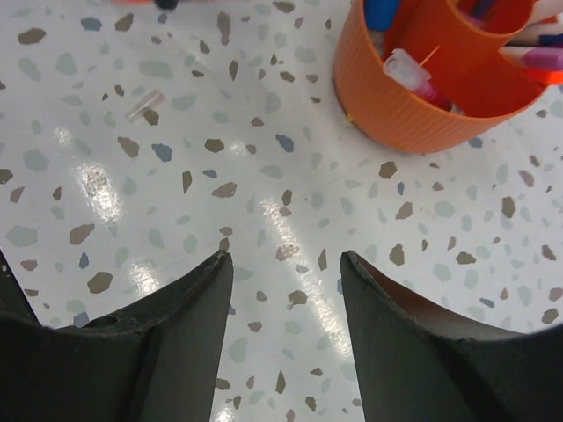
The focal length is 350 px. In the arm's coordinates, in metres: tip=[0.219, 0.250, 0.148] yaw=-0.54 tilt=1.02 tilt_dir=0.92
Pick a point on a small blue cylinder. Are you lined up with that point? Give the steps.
Small blue cylinder: at (380, 18)
Where the gripper would land if lowered vertically: (257, 260)
Error right in the picture ≈ 0.078 m
Error up in the picture ≈ 0.171 m
Picture right, in the arm's axes = (cos(yaw), sin(yaw)) = (cos(-0.54), sin(-0.54)) = (0.858, -0.514)
Picture up, in the arm's axes = (-sin(yaw), cos(yaw)) = (0.514, 0.858)
Move = error right × picture right + error up × picture up = 0.078 × (0.858, -0.514) + 0.171 × (0.514, 0.858) = (0.155, 0.107) m
Target = tip + move = (0.219, 0.250) + (0.155, 0.107) = (0.374, 0.357) m
Distance to move = √(0.155² + 0.107²) = 0.188 m
Lined up (within 0.02 m)? 0.188 ≥ 0.02, so no
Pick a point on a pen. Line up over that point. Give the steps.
Pen: at (538, 57)
Where the gripper would land if lowered vertically: (257, 260)
Error right in the picture ≈ 0.164 m
Error up in the picture ≈ 0.124 m
Picture right, in the arm's axes = (cos(yaw), sin(yaw)) = (cos(-0.54), sin(-0.54)) = (0.858, -0.514)
Picture up, in the arm's axes = (-sin(yaw), cos(yaw)) = (0.514, 0.858)
Move = error right × picture right + error up × picture up = 0.164 × (0.858, -0.514) + 0.124 × (0.514, 0.858) = (0.204, 0.022) m
Target = tip + move = (0.219, 0.250) + (0.204, 0.022) = (0.423, 0.272) m
Distance to move = √(0.204² + 0.022²) = 0.205 m
Lined up before moving (within 0.02 m)? 0.205 ≥ 0.02, so no
